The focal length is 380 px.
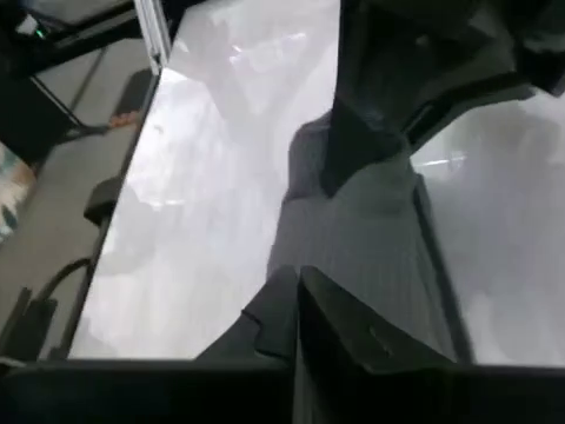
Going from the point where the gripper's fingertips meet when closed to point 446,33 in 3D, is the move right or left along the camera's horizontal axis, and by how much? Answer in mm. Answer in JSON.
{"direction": "right", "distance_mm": 45}

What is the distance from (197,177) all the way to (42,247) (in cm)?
161.0

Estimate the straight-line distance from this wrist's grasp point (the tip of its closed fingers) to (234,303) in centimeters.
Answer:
10.0

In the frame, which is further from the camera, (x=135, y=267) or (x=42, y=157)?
(x=42, y=157)

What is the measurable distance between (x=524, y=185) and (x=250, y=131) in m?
0.172

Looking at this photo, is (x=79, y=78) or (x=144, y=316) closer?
(x=144, y=316)

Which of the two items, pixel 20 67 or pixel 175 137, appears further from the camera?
pixel 20 67

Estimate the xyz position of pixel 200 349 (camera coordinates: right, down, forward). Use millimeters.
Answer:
(-42, 70, 191)

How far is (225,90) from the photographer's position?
31.9 cm

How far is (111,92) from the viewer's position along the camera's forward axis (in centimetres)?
209.3

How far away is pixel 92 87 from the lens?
2212mm

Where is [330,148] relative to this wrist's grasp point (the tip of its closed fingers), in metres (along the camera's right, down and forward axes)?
(0.013, -0.042, 0.032)

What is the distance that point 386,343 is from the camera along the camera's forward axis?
0.064m

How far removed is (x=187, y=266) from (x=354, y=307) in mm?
161

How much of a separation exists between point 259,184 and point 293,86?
3.71 inches

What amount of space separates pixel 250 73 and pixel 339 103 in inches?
8.08

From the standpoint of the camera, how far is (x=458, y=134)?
22.1 cm

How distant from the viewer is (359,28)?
0.117m

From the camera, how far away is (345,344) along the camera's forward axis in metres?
0.065

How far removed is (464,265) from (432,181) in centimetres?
5.1

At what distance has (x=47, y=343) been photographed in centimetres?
20.8

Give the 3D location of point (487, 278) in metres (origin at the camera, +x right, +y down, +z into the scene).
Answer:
(0.092, 0.030, 0.175)

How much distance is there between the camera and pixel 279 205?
230 millimetres

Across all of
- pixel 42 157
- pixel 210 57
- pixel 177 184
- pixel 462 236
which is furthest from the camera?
pixel 42 157

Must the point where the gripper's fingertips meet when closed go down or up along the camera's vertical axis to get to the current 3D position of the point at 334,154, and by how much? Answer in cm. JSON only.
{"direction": "up", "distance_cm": 4.0}

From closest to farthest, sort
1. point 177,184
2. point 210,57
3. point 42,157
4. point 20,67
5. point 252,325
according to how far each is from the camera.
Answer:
point 252,325
point 177,184
point 210,57
point 20,67
point 42,157

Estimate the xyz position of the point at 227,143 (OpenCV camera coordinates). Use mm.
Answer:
(-41, -51, 278)
